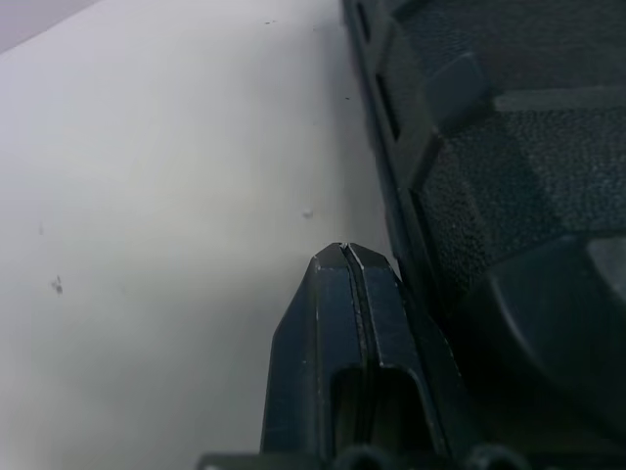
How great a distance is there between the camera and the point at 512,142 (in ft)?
0.203

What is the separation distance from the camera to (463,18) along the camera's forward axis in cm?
7.8

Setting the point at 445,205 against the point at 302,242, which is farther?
the point at 302,242

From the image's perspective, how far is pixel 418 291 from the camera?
0.257 ft

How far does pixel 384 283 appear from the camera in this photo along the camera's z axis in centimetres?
7.0

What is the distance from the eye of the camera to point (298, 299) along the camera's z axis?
72mm

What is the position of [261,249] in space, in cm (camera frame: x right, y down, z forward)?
(-1.5, 0.4, 11.2)

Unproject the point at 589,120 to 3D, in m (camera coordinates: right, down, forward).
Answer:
(0.044, -0.019, 0.061)

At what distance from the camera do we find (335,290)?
0.068m

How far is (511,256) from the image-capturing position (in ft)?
0.191

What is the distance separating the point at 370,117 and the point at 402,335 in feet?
0.223

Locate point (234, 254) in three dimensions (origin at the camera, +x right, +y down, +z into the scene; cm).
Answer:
(-2.2, 0.5, 11.1)

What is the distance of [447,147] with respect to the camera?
0.069m

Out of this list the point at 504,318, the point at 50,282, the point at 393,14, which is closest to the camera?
the point at 504,318

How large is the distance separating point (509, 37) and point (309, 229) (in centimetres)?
6.8

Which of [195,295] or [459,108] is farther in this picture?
[195,295]

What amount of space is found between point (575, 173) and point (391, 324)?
1.44 inches

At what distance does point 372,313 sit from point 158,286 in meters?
0.067

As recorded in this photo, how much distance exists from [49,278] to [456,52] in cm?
11.9

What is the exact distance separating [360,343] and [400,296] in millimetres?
14

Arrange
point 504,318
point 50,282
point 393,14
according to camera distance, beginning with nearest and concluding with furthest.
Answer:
point 504,318, point 393,14, point 50,282

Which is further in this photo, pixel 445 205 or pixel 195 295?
pixel 195 295

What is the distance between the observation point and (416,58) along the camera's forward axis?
80mm
